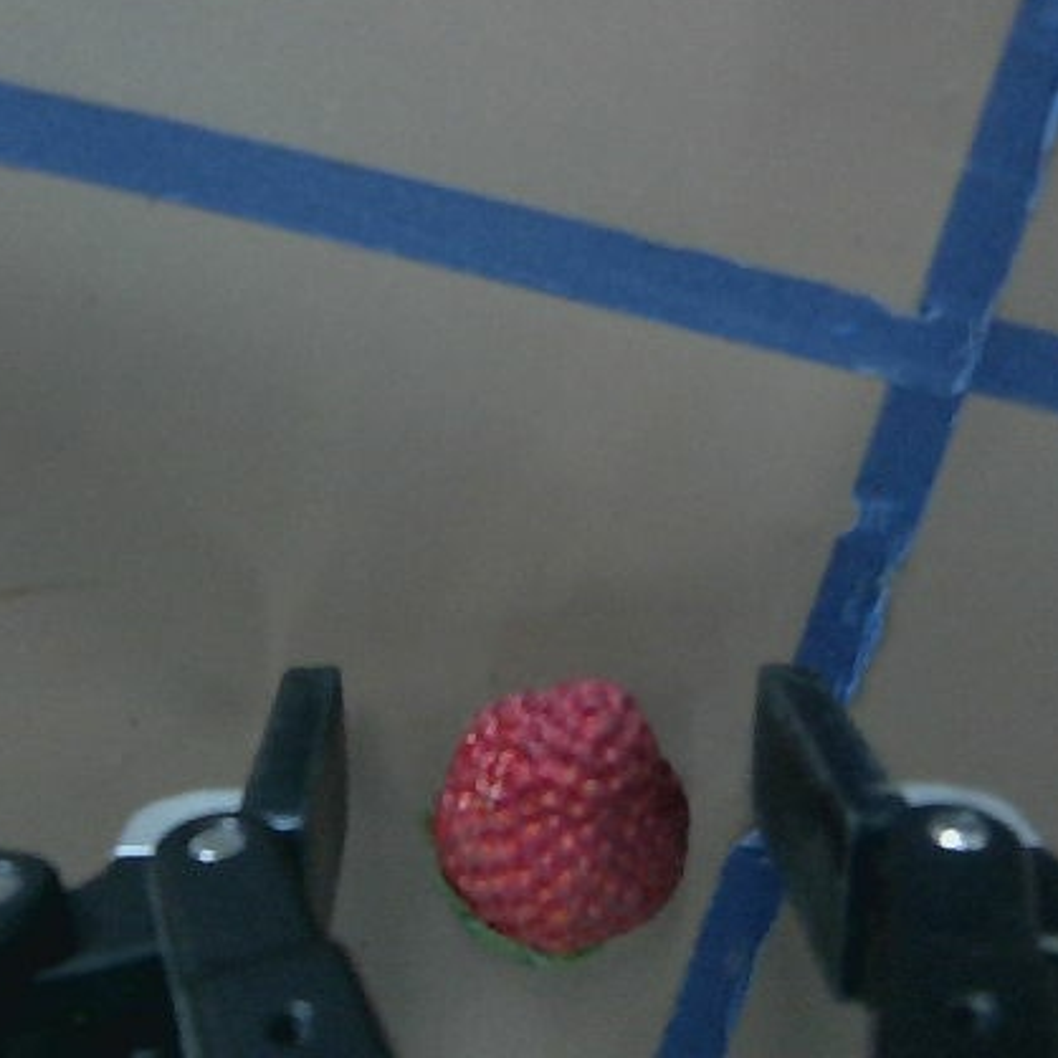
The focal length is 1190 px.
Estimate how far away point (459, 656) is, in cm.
16.1
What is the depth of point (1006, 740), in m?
0.161
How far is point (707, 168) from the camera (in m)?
0.145
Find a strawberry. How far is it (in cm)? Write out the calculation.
Location: (560, 811)
Edge pixels: (498, 703), (615, 936)
Apparent size = √((615 − 498)² + (936 − 703)²) = 261 px
Real size ≈ 3.0 cm
Distance = focal length × real size / apparent size = 1190 × 3.0 / 261 = 13.7 cm
